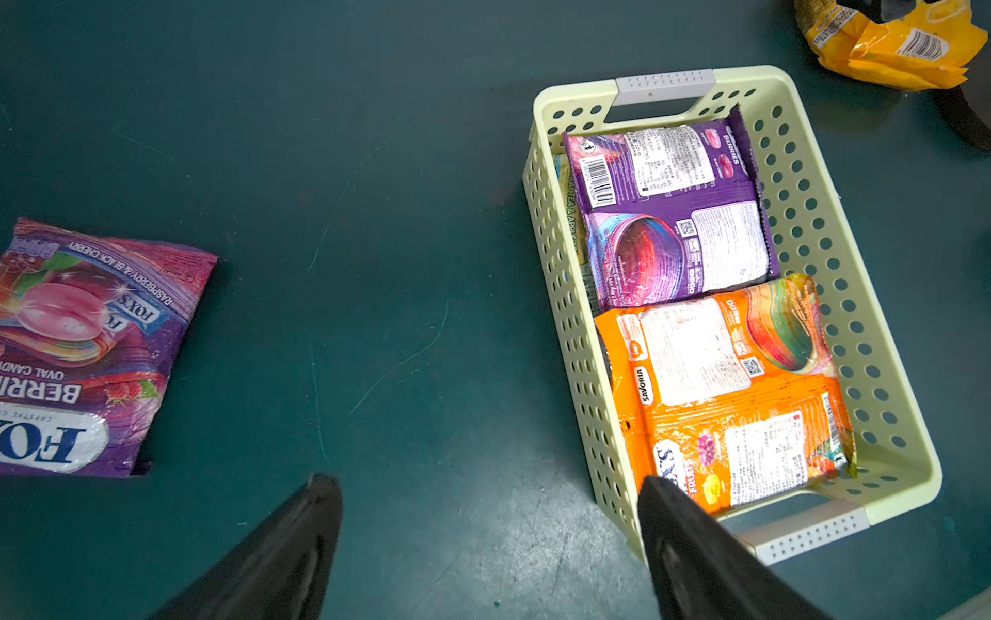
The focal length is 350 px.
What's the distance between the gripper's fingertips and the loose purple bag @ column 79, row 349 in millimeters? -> 290 mm
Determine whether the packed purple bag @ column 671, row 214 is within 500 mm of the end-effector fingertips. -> yes
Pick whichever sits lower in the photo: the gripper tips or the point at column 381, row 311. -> the gripper tips
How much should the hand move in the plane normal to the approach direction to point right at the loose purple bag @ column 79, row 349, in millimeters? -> left by 261 mm, down by 37 mm
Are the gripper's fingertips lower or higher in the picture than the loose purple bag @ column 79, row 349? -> lower
